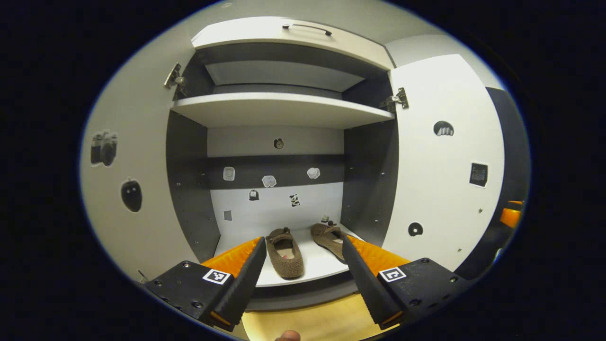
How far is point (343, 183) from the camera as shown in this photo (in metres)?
0.572

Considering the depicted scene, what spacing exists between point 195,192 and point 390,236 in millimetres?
524

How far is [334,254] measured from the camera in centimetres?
38.7

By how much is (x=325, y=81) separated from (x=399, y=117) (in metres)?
0.291

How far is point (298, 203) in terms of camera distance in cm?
52.9

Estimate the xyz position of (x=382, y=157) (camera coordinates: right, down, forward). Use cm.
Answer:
(21.5, -4.4, 37.5)

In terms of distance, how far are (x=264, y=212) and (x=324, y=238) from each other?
0.735 feet

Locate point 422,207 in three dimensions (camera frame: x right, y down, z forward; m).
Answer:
(0.256, 0.087, 0.244)

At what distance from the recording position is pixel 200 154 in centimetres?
35.1

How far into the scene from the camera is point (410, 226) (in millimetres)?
269

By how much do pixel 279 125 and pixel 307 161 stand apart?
0.167 metres

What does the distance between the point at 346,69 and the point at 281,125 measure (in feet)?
0.940

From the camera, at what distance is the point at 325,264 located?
34.2 cm

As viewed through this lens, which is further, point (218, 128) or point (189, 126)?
point (218, 128)

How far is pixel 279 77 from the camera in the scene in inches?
15.91

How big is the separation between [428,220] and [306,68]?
21.24 inches

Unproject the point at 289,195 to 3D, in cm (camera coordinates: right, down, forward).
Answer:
(-5.0, 9.3, 51.3)

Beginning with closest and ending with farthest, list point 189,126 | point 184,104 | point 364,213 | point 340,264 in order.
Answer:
point 184,104 < point 189,126 < point 340,264 < point 364,213

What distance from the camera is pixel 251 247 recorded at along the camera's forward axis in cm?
11.5

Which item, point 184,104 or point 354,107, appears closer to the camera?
point 184,104

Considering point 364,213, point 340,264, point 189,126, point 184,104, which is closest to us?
point 184,104

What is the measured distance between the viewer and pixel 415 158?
0.870 feet
